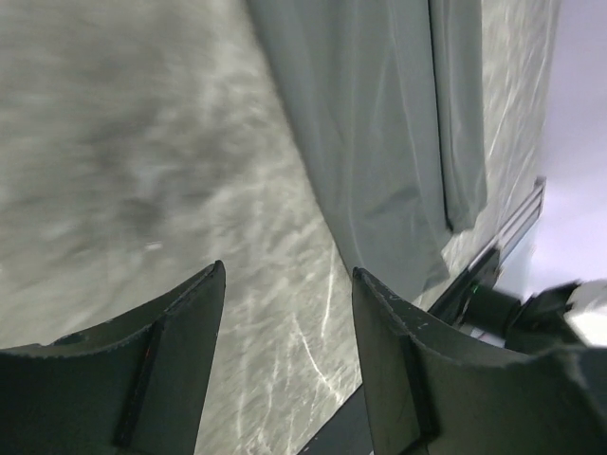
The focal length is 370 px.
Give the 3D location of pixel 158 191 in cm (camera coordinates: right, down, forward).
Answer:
(-7.1, -1.9, 18.3)

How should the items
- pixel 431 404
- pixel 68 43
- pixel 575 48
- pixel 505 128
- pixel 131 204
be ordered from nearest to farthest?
pixel 431 404, pixel 68 43, pixel 131 204, pixel 505 128, pixel 575 48

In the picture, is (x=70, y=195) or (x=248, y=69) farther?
(x=248, y=69)

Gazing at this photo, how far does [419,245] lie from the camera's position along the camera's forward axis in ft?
1.208

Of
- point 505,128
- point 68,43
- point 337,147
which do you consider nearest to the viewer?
point 68,43

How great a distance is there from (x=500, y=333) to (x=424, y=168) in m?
0.259

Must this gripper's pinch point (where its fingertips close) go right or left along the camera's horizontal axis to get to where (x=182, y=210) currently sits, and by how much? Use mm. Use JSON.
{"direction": "left", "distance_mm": 57}

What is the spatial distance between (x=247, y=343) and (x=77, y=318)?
0.367 feet

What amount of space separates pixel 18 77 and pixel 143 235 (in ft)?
0.265

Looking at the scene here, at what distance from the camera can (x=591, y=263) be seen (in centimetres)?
65.9

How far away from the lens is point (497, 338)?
474 mm

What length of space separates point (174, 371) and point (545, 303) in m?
0.470

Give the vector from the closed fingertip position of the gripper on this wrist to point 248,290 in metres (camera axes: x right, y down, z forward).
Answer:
(-0.029, 0.022, 0.093)

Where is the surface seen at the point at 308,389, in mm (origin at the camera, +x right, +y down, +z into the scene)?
(6, 138, 320)

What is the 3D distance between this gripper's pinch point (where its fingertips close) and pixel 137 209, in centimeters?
8.4

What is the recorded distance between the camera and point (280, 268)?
25.7 cm

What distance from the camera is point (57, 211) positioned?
0.510 feet

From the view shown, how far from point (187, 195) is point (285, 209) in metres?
0.070

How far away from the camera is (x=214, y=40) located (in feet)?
0.593

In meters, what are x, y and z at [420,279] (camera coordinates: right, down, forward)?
(0.121, 0.050, 0.380)

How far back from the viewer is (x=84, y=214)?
0.163 m

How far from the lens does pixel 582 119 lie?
0.544 m

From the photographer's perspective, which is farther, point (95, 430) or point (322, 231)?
point (322, 231)

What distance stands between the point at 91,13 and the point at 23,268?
0.351 feet

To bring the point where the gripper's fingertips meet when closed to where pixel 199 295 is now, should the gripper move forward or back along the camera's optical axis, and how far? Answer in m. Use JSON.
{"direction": "back", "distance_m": 0.035}

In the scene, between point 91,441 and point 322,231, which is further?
point 322,231

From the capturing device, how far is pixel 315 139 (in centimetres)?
24.4
